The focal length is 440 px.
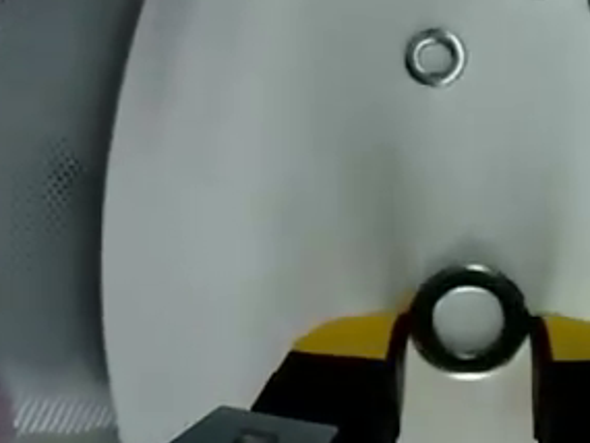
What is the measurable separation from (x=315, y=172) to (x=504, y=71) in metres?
0.066

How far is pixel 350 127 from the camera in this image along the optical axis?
0.133 meters

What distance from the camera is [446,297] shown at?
0.122m

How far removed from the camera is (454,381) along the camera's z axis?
12.2 centimetres

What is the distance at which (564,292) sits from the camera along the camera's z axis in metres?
0.110

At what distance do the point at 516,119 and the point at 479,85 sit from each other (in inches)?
0.60

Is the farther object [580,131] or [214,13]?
[214,13]

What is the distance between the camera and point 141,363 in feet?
0.545

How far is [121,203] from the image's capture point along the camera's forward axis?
6.61 inches

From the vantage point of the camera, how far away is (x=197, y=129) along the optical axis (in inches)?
6.06

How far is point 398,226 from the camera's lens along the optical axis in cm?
12.7

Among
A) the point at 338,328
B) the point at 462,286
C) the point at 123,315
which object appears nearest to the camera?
the point at 338,328

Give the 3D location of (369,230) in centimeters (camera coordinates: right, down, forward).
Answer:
(2.2, 0.3, 13.1)

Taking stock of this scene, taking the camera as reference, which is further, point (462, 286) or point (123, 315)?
point (123, 315)

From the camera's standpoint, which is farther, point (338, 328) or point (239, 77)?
point (239, 77)

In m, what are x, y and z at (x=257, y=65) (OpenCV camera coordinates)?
(-0.015, -0.052, 0.145)

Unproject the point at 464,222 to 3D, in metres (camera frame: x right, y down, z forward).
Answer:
(0.048, 0.001, 0.120)

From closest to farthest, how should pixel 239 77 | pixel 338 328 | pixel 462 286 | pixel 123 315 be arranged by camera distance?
pixel 338 328
pixel 462 286
pixel 239 77
pixel 123 315

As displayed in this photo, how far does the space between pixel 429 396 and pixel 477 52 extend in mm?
108

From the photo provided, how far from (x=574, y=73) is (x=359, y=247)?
0.085 metres

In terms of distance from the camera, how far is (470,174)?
0.392 ft

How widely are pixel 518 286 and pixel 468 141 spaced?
0.150 ft
